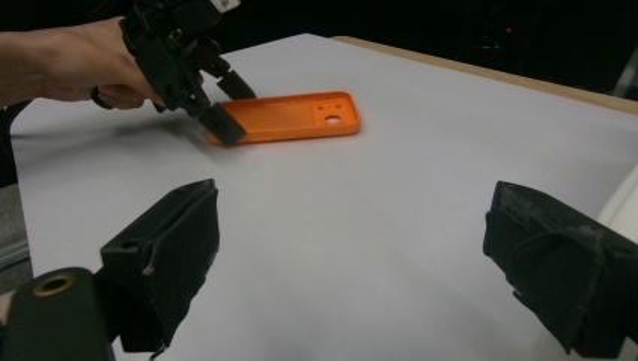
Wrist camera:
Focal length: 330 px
[request] how far the point at <420, 233> from the case located at <294, 116>
(Unit: centimetres) A rough figure will do.
[reply] 20cm.
[request] how far the point at <510, 322> from the point at <355, 26>
(Unit: centimetres) A rough figure will do.
[reply] 161cm.
[request] how far the point at <485, 56> from the point at <574, 143>
(Unit: centimetres) A rough figure will do.
[reply] 165cm.
[request] how far the point at <100, 72> from the point at <89, 158>
(Unit: centimetres) A rough figure will do.
[reply] 9cm.
[request] Which is the more distant of the point at <100, 72> and the case located at <294, 116>?
[reply] The case located at <294, 116>.
[request] Please identify which of the point at <89, 158> and the point at <355, 26> is nearest the camera.
[reply] The point at <89, 158>.
[request] Depth estimate for the point at <485, 56>, please. (Unit: centimetres) A rough figure will do.
[reply] 169cm.
[request] Say which is more distant from the camera: the point at <510, 322> or the point at <420, 233>.
[reply] The point at <420, 233>.
